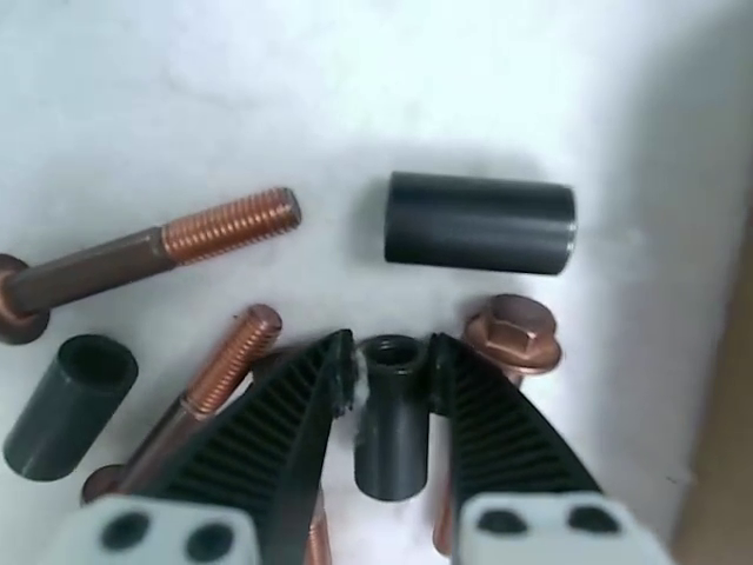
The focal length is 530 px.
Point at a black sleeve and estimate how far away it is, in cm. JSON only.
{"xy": [391, 437], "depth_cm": 12.7}
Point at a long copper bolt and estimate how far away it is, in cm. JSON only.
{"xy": [154, 252], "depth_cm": 11.4}
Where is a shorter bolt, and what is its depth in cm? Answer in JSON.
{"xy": [230, 354], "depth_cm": 12.7}
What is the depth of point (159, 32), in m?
0.105
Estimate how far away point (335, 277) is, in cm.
12.4
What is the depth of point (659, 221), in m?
0.115
